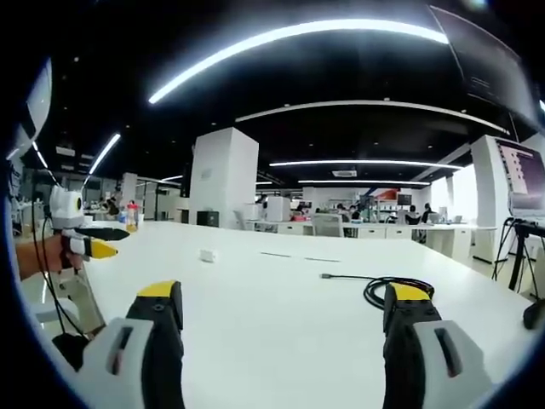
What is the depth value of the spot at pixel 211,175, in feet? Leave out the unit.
10.9
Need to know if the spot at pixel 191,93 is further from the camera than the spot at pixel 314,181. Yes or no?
no
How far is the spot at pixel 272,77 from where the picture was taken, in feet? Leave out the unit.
6.8
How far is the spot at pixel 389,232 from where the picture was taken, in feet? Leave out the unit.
7.2
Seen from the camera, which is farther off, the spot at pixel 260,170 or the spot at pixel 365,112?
spot at pixel 260,170
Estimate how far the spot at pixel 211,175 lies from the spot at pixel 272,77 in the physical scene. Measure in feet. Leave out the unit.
7.1
